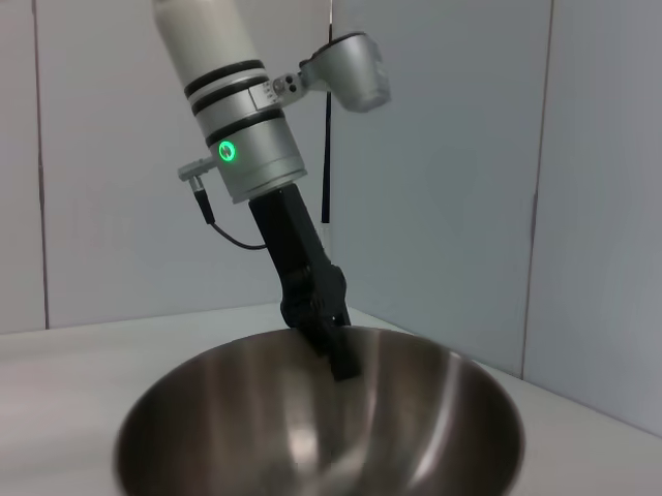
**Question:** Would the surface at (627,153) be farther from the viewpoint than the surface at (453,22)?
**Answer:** No.

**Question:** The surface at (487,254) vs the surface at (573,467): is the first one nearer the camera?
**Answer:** No.

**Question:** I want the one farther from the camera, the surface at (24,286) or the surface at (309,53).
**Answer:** The surface at (309,53).

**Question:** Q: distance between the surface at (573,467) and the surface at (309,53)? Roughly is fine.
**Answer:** 0.67 m.

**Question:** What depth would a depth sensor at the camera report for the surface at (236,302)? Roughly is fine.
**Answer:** 0.94 m.

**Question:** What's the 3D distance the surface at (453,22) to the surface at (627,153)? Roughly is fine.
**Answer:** 0.27 m.

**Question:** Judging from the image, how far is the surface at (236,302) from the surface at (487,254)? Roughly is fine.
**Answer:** 0.40 m.

